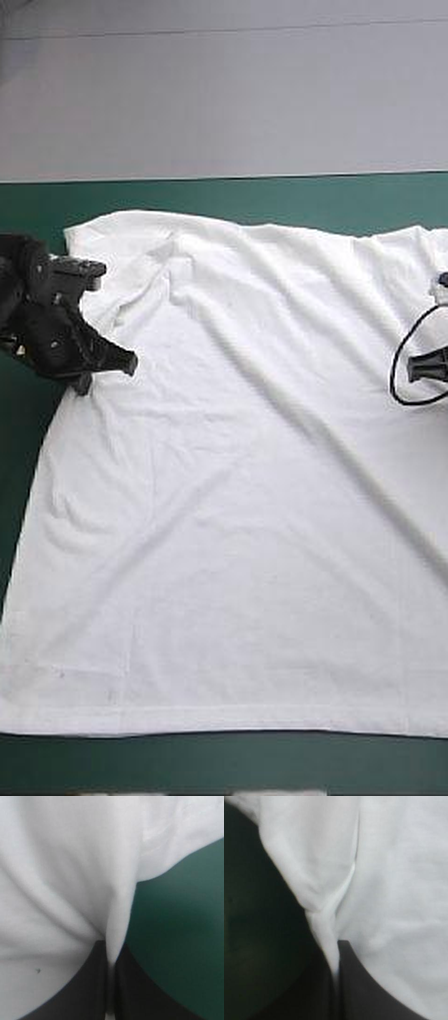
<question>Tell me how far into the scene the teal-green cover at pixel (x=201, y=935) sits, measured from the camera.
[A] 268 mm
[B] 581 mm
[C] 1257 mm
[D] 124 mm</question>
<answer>D</answer>
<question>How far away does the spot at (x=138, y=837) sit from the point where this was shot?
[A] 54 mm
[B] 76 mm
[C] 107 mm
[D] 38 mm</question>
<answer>C</answer>
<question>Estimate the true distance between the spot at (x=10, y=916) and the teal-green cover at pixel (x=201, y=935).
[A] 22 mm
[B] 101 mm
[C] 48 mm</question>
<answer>B</answer>
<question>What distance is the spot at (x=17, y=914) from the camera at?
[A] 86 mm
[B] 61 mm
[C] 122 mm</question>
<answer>C</answer>
